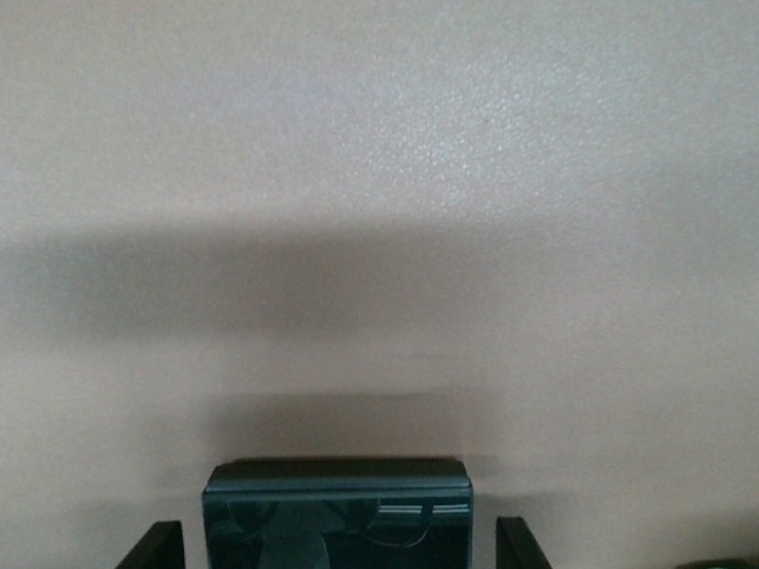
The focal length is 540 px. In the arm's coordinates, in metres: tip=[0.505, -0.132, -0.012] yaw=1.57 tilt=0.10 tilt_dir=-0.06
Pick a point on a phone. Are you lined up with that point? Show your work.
Phone: pixel (335, 560)
Going straight down, the gripper lands at: (340, 529)
Error right in the picture ≈ 0.001 m
Error up in the picture ≈ 0.005 m (as if seen from straight overhead; perspective puts the point's pixel below the landing spot)
Picture right, in the arm's axes = (cos(yaw), sin(yaw)) = (cos(1.57), sin(1.57)) = (0.001, 1.000)
Picture up, in the arm's axes = (-sin(yaw), cos(yaw)) = (-1.000, 0.001)
Move = error right * picture right + error up * picture up = 0.001 * (0.001, 1.000) + 0.005 * (-1.000, 0.001) = (-0.005, 0.001) m
Target = tip + move = (0.505, -0.132) + (-0.005, 0.001) = (0.500, -0.131) m
Distance to move = sqrt((-0.005)^2 + 0.001^2) = 0.005 m
Lined up (within 0.02 m)? 0.005 < 0.02, so yes
